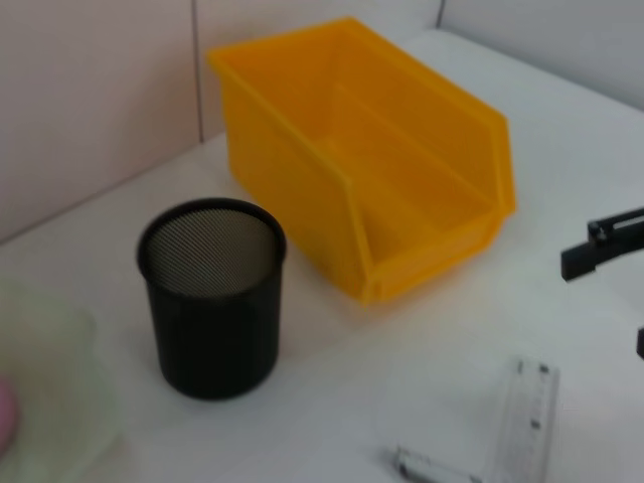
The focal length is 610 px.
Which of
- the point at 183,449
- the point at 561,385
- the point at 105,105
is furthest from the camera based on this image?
the point at 105,105

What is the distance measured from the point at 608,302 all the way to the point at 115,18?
0.42 metres

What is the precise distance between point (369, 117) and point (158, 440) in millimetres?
311

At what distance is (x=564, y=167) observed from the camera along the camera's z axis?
59.1 cm

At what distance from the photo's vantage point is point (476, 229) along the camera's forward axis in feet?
1.43

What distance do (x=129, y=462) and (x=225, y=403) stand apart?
0.07 meters

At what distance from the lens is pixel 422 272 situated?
1.396 feet

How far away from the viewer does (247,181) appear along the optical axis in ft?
1.69

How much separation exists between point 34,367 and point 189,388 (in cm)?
9.5

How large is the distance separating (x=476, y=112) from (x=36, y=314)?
0.32 meters

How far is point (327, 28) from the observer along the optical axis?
510 mm

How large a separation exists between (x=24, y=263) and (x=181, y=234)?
16.3 cm

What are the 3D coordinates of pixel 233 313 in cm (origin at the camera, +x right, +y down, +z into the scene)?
(-4.4, 3.7, 32.8)

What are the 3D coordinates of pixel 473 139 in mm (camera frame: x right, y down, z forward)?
(113, -76, 442)

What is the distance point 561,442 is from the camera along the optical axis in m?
0.38

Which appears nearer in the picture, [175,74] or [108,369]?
[108,369]

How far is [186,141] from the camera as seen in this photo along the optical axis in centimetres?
56.3

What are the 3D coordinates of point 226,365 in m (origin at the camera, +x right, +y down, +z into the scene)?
(-0.052, 0.072, 0.361)

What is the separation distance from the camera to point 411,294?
1.516 ft

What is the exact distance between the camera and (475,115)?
0.43 metres

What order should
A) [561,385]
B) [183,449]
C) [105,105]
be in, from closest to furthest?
[183,449], [561,385], [105,105]

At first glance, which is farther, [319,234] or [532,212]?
[532,212]
